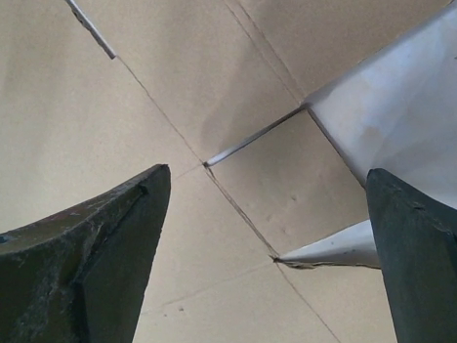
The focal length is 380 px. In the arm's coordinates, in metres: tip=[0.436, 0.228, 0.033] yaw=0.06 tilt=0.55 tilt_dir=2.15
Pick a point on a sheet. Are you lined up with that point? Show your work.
Sheet: at (156, 63)
Going straight down, the gripper lands at: (274, 158)
Offset right in the image ≈ -0.052 m
Offset up in the image ≈ 0.038 m
Image right, in the arm's axes = (cos(yaw), sin(yaw)) = (cos(0.06), sin(0.06)) = (0.998, 0.060)
Image up, in the arm's axes = (-sin(yaw), cos(yaw)) = (-0.060, 0.998)
Move = offset right * image right + offset up * image up = -0.052 * (0.998, 0.060) + 0.038 * (-0.060, 0.998) = (-0.054, 0.035) m
Goal = tip + move = (0.436, 0.228) + (-0.054, 0.035) = (0.382, 0.263) m
Distance to move = sqrt((-0.054)^2 + 0.035^2) = 0.064 m
Lined up (within 0.02 m)? 0.064 >= 0.02, so no
